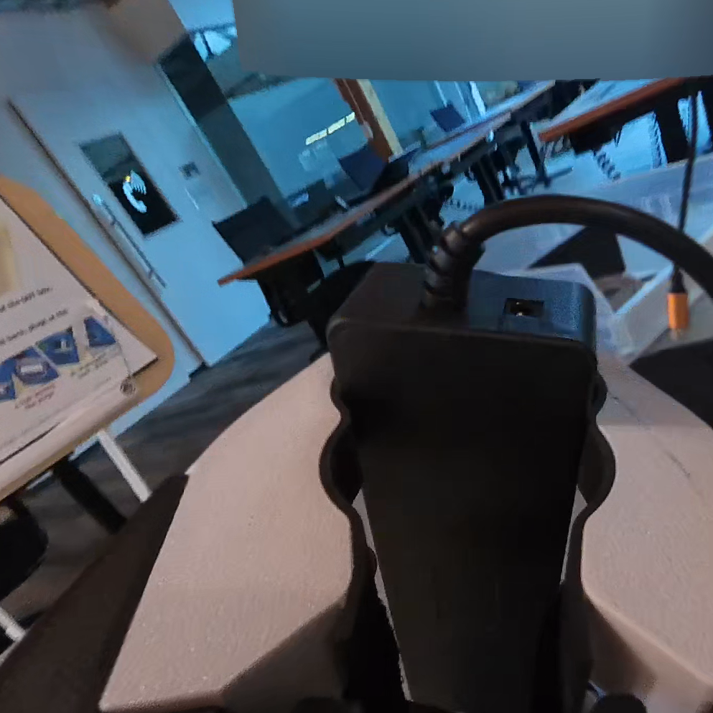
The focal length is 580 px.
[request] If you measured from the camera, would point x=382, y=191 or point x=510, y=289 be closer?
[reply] I'd say point x=510, y=289.
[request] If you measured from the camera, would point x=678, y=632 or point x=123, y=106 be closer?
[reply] I'd say point x=678, y=632.
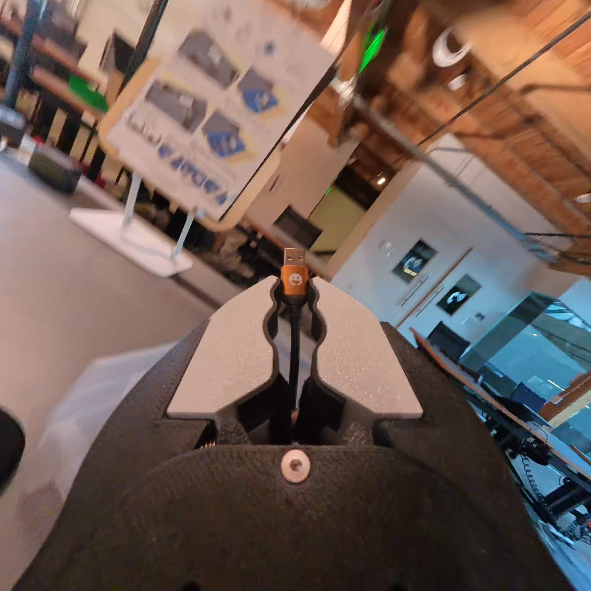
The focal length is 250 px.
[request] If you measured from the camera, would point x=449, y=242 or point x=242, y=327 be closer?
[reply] I'd say point x=242, y=327.
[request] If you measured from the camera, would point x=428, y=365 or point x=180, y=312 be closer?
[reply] I'd say point x=428, y=365.
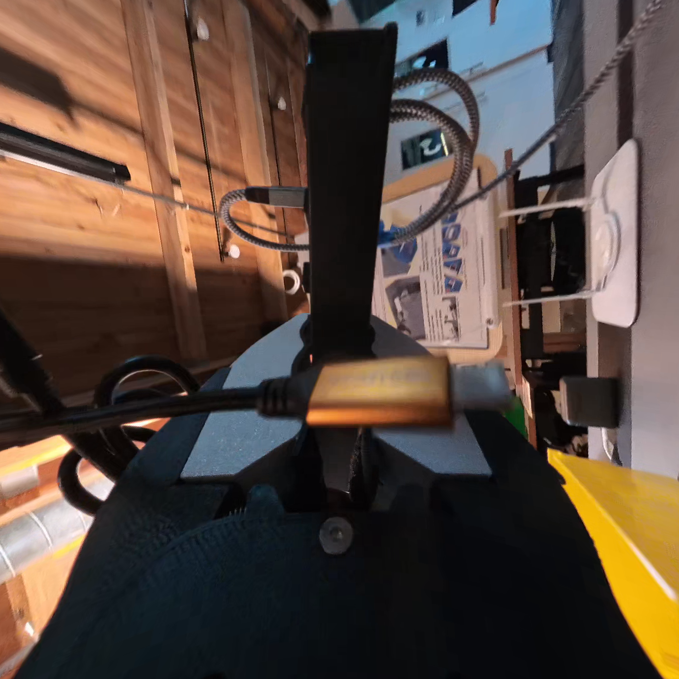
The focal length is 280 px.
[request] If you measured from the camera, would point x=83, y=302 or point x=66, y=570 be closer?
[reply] I'd say point x=66, y=570.
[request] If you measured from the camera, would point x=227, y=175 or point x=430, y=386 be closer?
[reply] I'd say point x=430, y=386.
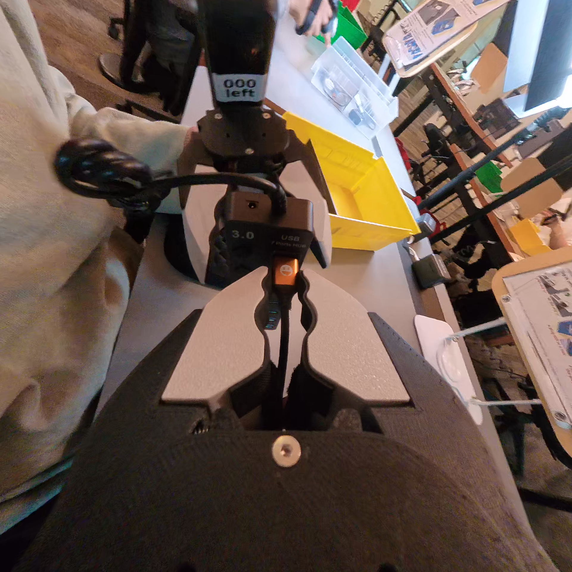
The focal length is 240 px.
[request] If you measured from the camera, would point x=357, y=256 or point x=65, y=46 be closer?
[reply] I'd say point x=357, y=256.
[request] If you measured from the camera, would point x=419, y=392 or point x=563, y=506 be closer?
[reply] I'd say point x=419, y=392.
